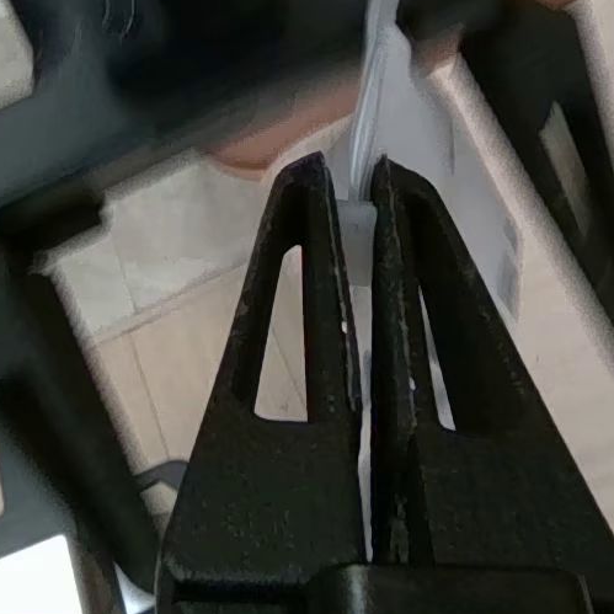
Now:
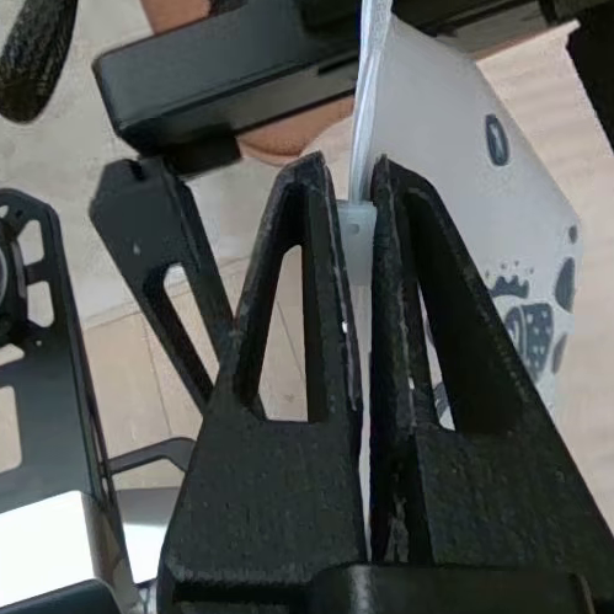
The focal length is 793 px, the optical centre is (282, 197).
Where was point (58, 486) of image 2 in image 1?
[42, 532]
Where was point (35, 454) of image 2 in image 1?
[15, 501]
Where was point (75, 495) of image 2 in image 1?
[60, 539]
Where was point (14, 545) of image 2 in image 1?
[1, 597]
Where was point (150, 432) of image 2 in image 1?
[147, 453]
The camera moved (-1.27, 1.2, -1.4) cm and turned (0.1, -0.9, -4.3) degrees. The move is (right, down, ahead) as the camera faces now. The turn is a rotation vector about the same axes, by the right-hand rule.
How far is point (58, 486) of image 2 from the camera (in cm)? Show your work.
In image 1: (42, 532)
Lens distortion: small
Without the rotation = (42, 532) rotated by (-0.1, 0.9, 4.3) degrees = (31, 514)
Parallax in y = 514 - 486 = 28 px
Pixels from centre = 514 - 197 = 317 px
Depth = (focal length * move down - pixels from centre * move ahead) / parallax = (793 * 1.2 - 317 * (-1.4)) / 28 = (951.6 - (-443.8)) / 28 = 1395.4 / 28 = 49.8 cm
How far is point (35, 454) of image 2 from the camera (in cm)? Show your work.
In image 1: (15, 501)
Lens distortion: small
Without the rotation = (15, 501) rotated by (-0.1, 0.9, 4.3) degrees = (7, 481)
Parallax in x = 7 - 35 = -28 px
Pixels from centre = 7 - 282 = -275 px
Depth = (focal length * move right - pixels from centre * move ahead) / parallax = (793 * (-1.27) - (-275) * (-1.4)) / (-28) = (-1007.11 - 385) / (-28) = -1392.11 / (-28) = 49.7 cm
